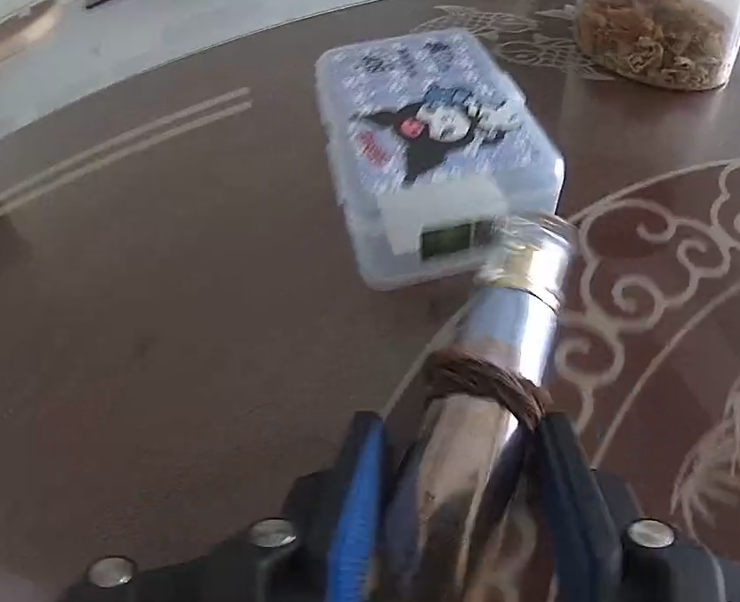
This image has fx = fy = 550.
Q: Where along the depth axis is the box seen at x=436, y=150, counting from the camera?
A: Around 14.3 centimeters.
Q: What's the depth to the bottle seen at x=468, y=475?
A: It's 10.3 centimeters away.
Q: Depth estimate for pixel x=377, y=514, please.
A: Pixel x=377, y=514 sits about 10.2 centimeters away.
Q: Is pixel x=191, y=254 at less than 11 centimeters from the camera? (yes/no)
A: no
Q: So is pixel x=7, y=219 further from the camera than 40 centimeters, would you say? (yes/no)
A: no
